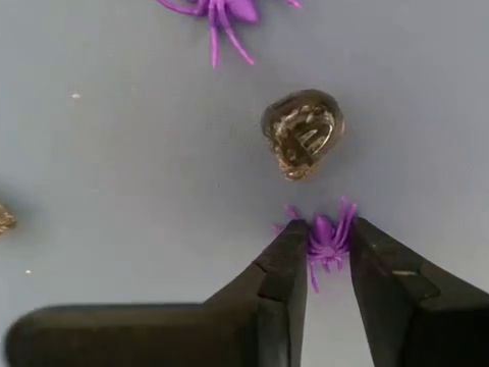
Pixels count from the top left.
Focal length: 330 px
the purple spider z distance from camera = 4 inches
the dark skull trinket distance to camera = 3 inches
